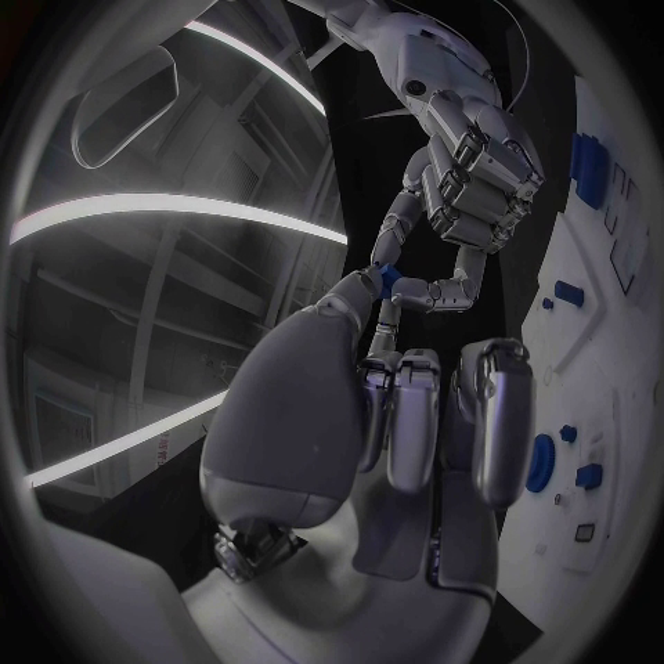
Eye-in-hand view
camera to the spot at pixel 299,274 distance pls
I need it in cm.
Roughly 291.7 cm.
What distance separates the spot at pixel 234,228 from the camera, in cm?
Looks like 211.2 cm.
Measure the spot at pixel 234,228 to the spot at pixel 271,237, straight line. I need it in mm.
568 mm or so.
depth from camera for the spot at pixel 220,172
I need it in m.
Maybe 1.647 m.
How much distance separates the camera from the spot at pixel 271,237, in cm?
251.7 cm or so.
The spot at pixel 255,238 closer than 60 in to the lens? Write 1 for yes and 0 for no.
0
